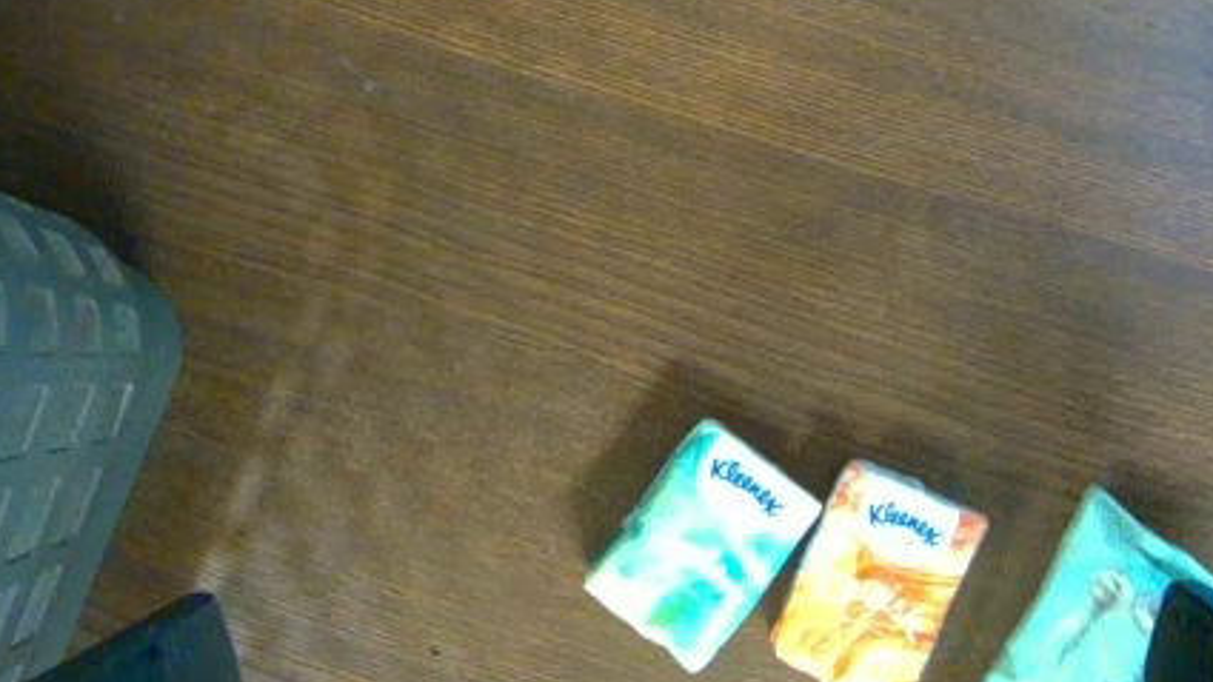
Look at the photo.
- Check whether the width of the packet at (717, 523) is under 90 millimeters.
- yep
- What's the z-distance of the packet at (717, 523) from the camera?
- approx. 329 millimeters
- What is the maximum extent of the packet at (717, 523)?
- approx. 75 millimeters
